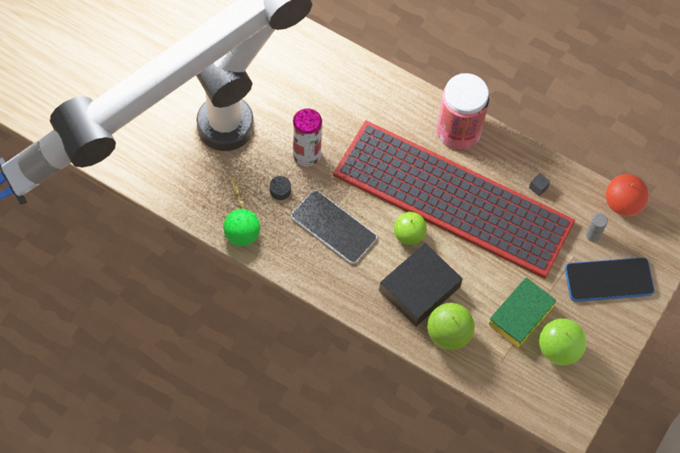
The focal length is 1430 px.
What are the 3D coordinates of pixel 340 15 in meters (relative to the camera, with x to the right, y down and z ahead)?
(0.001, -0.577, 3.909)

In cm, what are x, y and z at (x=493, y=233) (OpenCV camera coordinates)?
(27.8, 1.3, 259.6)

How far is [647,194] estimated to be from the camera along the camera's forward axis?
2.595m

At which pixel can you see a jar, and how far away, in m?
(462, 112), 2.562 m

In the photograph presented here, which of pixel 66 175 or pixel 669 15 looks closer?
pixel 66 175

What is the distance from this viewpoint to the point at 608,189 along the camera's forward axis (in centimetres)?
260.7

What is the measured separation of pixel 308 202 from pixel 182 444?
3.257 ft

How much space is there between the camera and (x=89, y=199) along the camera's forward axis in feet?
11.972

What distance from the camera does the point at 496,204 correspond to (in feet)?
8.611

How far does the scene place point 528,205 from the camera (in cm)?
262.3

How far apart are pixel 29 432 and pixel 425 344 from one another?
1267mm

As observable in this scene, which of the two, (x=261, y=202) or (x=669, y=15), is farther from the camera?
(x=669, y=15)

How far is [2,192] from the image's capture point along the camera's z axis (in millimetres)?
2454

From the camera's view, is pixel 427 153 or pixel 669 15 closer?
pixel 427 153

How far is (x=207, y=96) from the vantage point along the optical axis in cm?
256.1

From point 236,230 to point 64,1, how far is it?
63.4 cm

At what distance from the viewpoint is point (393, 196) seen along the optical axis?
2625 millimetres

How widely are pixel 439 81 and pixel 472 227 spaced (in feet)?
4.219

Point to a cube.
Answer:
[539,184]
